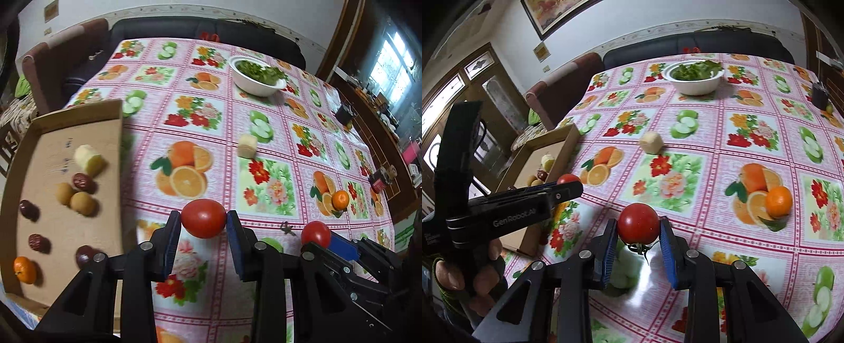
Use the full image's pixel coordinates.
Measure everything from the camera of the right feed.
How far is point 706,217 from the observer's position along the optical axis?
0.541ft

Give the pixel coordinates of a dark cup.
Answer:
(819, 95)

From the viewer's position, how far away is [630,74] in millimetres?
462

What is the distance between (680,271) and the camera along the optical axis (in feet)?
0.211

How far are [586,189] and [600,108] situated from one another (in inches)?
11.50

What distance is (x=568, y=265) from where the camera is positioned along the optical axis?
0.063 m

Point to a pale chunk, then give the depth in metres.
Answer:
[650, 143], 0.231 metres

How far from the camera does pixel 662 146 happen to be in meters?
0.256

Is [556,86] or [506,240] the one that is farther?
[556,86]

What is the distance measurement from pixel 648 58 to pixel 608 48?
0.625 metres

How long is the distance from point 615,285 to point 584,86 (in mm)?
1764

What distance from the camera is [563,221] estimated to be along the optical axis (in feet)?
0.745

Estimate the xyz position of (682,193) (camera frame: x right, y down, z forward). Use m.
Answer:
(0.055, 0.014, 0.194)

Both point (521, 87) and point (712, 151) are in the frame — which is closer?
point (712, 151)

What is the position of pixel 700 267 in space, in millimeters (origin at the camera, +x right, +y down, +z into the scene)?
(29, 39, 63)

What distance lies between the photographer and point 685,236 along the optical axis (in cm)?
16.0

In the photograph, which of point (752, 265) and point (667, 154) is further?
point (667, 154)

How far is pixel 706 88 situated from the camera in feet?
0.924

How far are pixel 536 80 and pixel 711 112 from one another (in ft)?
10.239
